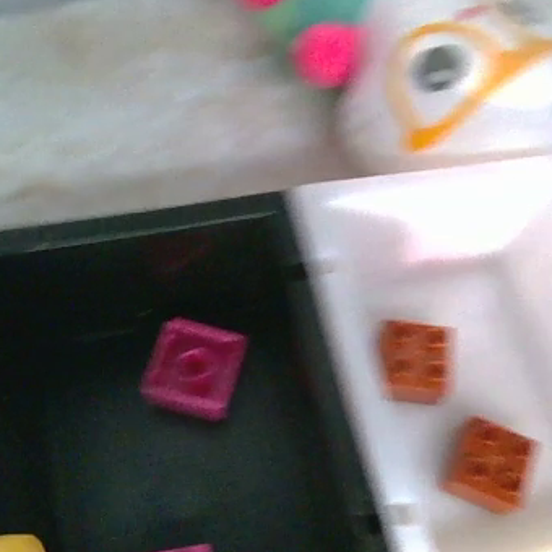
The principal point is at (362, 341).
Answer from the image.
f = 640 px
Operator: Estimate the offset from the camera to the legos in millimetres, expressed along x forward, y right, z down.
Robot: (264, -70, 12)
